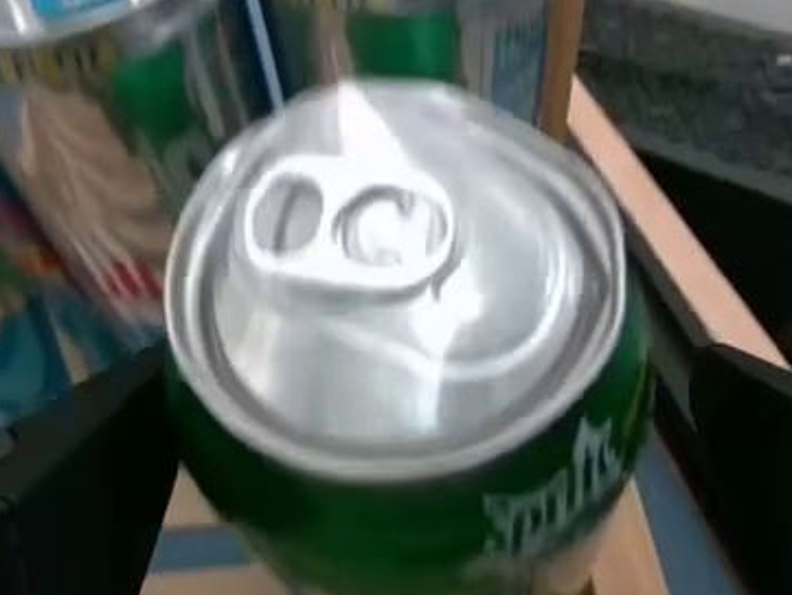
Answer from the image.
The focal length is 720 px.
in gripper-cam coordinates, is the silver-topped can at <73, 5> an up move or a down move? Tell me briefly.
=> Go up.
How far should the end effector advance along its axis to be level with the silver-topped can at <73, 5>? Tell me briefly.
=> Something like 13 millimetres.
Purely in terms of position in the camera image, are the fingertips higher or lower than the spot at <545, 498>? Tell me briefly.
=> In the camera image, the fingertips appear higher than the spot at <545, 498>.
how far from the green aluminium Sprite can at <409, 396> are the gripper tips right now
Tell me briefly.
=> 32 millimetres.
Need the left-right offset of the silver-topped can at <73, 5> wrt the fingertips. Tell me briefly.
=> About 56 millimetres left, I think.
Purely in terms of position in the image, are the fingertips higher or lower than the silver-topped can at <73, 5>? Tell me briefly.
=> The fingertips are lower in the image.
